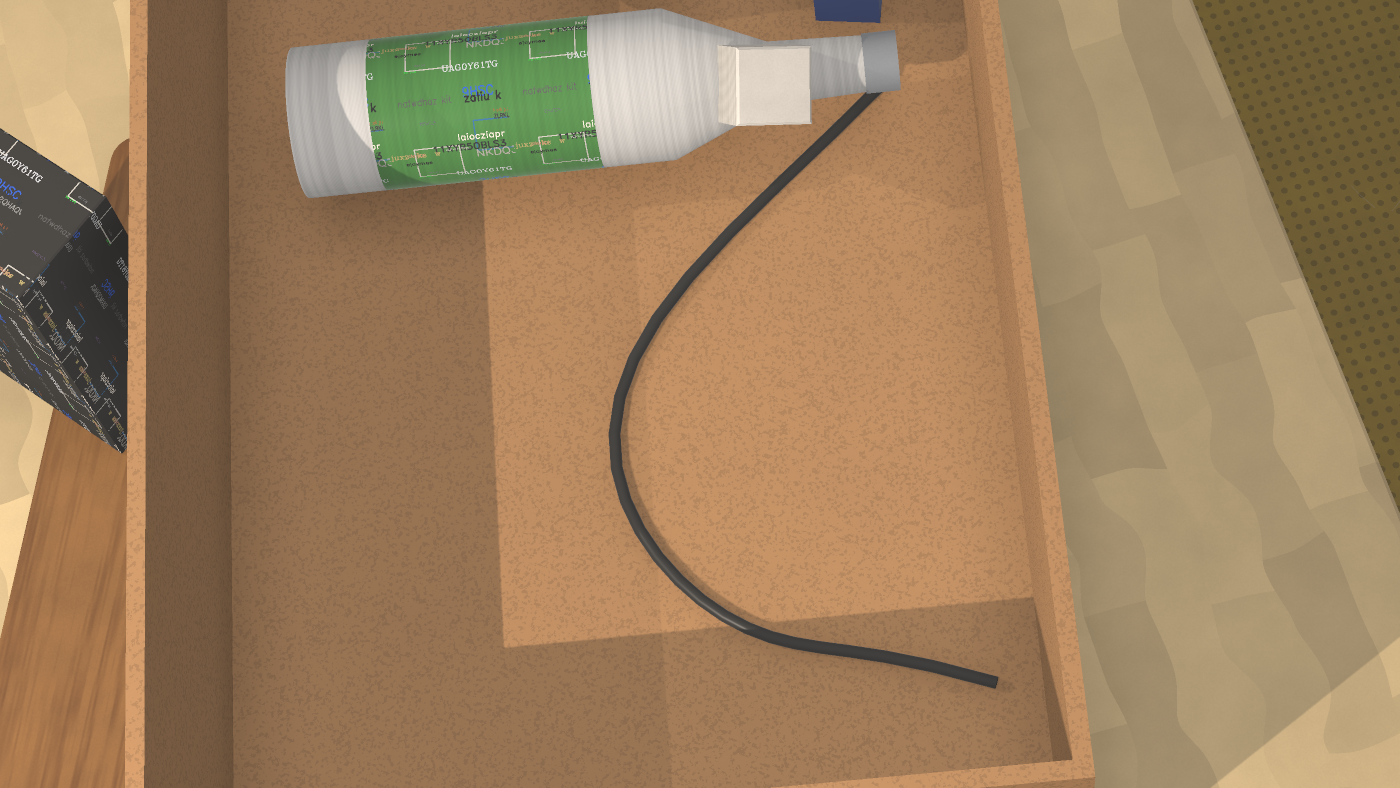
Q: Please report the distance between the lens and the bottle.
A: 5.0 feet
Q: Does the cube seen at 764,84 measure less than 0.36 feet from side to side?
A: yes
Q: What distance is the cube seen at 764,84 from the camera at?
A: 4.9 feet
